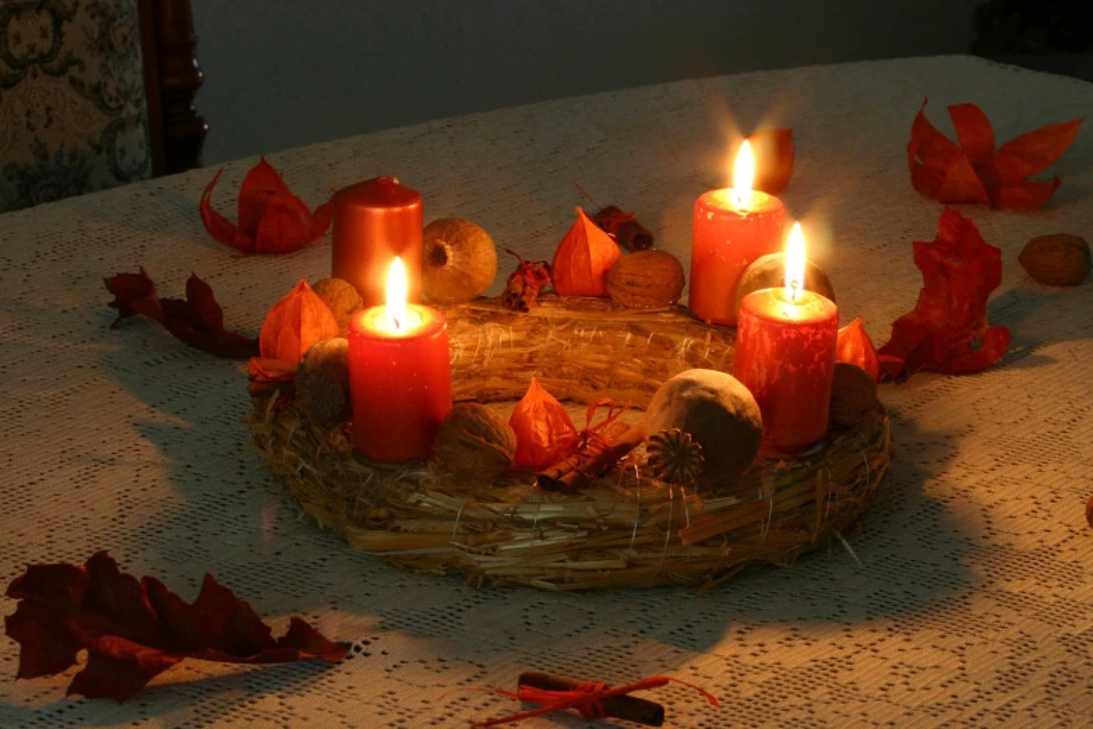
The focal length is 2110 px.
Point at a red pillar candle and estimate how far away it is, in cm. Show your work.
Position in the image: (789, 356)
Opposite edges: (792, 451), (794, 225)
Size in pixels = √((794 − 792)² + (451 − 225)²) = 226 px
Physical size ≈ 11.1 cm
Distance from the camera = focal length × physical size ÷ size in pixels = 2110 × 11.1 ÷ 226 = 103.6 cm
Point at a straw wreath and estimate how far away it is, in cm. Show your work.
Position in the image: (603, 510)
Opposite edges: (257, 448), (882, 476)
Size in pixels = √((882 − 257)² + (476 − 448)²) = 626 px
Physical size ≈ 30.3 cm
Distance from the camera = focal length × physical size ÷ size in pixels = 2110 × 30.3 ÷ 626 = 102.1 cm
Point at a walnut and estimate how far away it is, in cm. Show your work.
Position in the image: (645, 280)
Opposite edges: (607, 284), (681, 275)
Size in pixels = √((681 − 607)² + (284 − 275)²) = 75 px
Physical size ≈ 4.3 cm
Distance from the camera = focal length × physical size ÷ size in pixels = 2110 × 4.3 ÷ 75 = 121.0 cm
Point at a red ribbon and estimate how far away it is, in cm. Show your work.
Position in the image: (584, 698)
Opposite edges: (475, 724), (709, 693)
Size in pixels = √((709 − 475)² + (724 − 693)²) = 236 px
Physical size ≈ 10.2 cm
Distance from the camera = focal length × physical size ÷ size in pixels = 2110 × 10.2 ÷ 236 = 91.2 cm
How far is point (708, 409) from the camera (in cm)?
98.9
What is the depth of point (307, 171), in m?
1.551
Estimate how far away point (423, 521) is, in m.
1.012
